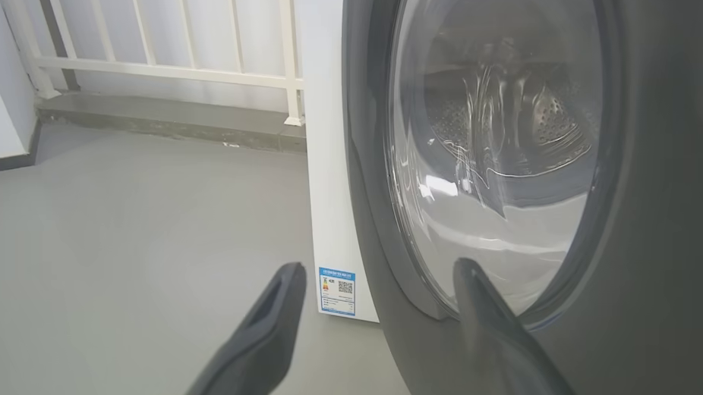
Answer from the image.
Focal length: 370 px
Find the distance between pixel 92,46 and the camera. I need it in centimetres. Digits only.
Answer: 162.6
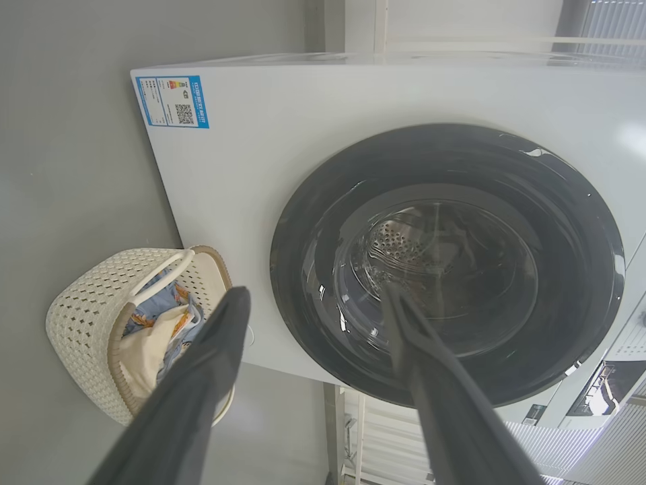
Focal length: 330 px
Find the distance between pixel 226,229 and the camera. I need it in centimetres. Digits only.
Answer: 55.0
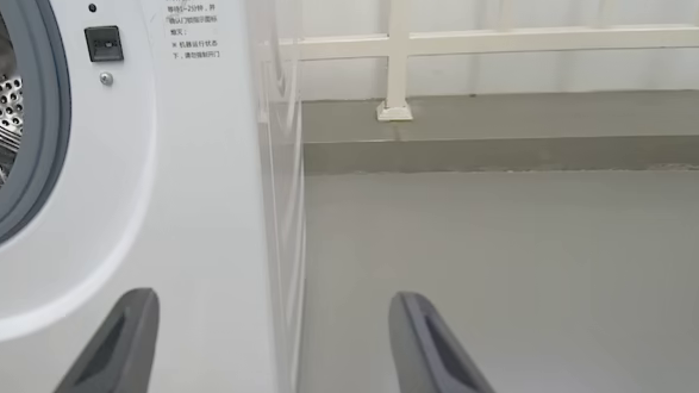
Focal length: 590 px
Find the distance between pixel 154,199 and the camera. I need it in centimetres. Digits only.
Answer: 39.5
